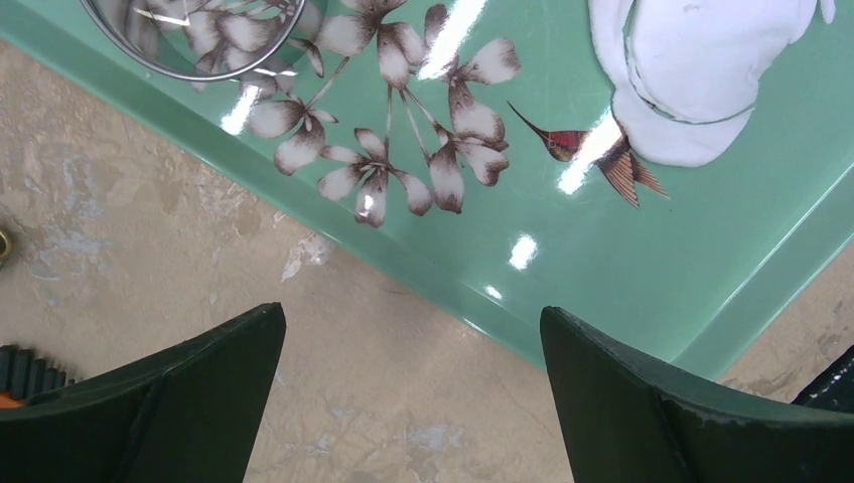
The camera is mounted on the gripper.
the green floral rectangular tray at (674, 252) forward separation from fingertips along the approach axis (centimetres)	5.4
